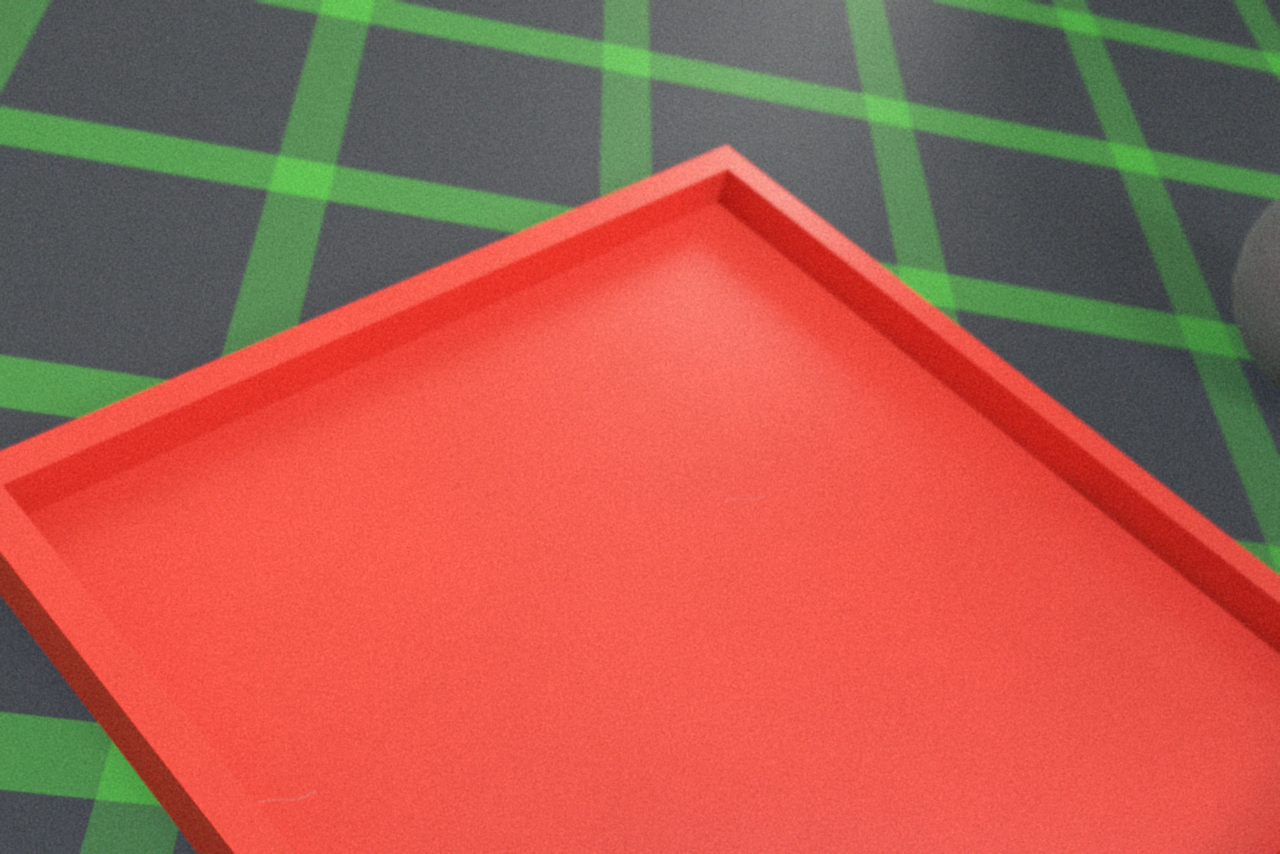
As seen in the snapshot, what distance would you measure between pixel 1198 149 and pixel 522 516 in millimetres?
188

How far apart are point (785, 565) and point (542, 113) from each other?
10.5cm

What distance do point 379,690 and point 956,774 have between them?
0.071 m

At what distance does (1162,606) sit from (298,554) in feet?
0.392

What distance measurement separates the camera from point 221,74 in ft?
0.795

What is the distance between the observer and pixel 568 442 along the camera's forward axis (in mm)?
198

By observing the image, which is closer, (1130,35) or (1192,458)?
(1192,458)

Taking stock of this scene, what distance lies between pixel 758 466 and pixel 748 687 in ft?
0.124

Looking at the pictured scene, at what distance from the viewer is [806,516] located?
0.652 ft

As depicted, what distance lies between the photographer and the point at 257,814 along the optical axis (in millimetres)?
144

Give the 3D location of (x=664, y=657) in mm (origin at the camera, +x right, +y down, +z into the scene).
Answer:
(3, 29, 177)

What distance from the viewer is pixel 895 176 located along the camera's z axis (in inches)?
10.52

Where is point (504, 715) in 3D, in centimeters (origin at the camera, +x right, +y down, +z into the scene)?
(-1.6, 3.4, 16.6)

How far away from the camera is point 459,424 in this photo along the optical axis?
19.6 cm

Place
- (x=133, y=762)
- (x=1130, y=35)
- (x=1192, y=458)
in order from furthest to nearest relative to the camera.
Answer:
(x=1130, y=35), (x=1192, y=458), (x=133, y=762)

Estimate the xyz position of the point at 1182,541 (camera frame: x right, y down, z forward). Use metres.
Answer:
(0.078, 0.016, 0.205)

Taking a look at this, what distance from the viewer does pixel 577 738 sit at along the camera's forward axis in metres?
0.166

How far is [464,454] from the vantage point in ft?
0.631

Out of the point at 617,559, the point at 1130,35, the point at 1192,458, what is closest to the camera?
the point at 617,559

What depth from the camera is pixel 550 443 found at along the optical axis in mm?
197

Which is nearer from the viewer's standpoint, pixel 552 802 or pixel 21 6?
pixel 552 802

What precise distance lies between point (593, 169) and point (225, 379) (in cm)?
8.8
